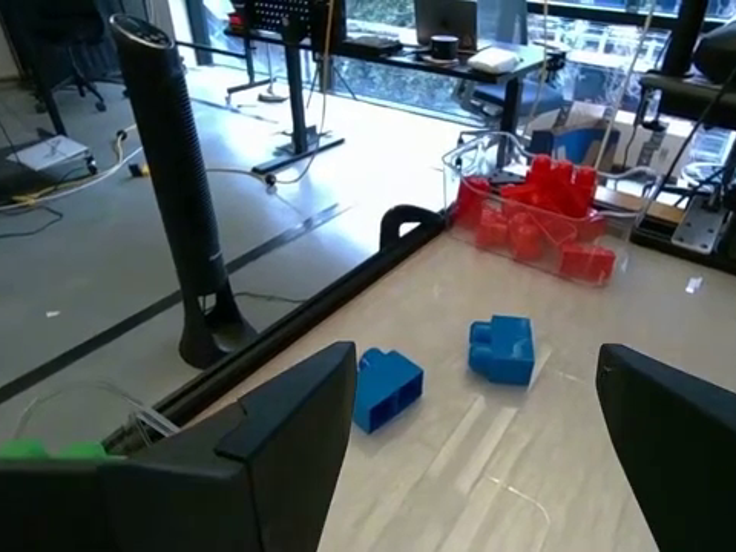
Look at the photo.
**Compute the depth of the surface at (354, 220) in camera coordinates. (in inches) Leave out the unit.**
100.0

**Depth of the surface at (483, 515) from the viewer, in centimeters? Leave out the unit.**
34.9

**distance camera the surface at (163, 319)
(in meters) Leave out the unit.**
1.905

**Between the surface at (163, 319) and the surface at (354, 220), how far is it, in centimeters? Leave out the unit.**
103.5

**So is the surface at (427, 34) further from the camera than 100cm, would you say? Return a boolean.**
True

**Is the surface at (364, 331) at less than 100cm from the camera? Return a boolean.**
True

